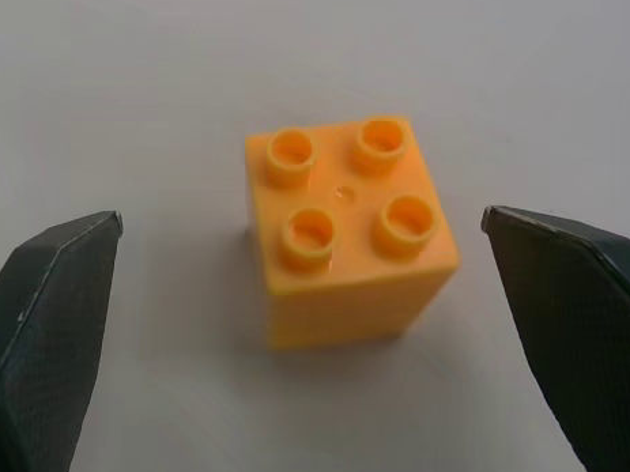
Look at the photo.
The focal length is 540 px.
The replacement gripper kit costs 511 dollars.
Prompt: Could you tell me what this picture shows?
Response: An orange toy building brick with four hollow studs sits on a plain grey surface between two dark gripper fingers.

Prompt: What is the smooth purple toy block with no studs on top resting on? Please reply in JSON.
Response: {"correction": "The toy block is orange and has four round studs on top, not purple and smooth.", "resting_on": "a plain grey surface"}

Prompt: Determine the physical width of the orange-yellow brick at pixel (346, 227). Use centimeters. Format: JSON
Response: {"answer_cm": 3.0}

Prompt: Looking at this photo, what's the depth of the orange-yellow brick at pixel (346, 227)? Use centimeters. Format: JSON
Response: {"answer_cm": 8.8}

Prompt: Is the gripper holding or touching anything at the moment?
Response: No, the gripper's jaws are open and aren't holding or touching anything.

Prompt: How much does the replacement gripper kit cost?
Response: The replacement gripper kit costs 511 dollars.

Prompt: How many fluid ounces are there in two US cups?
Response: There are 16 US fluid ounces in two US cups.

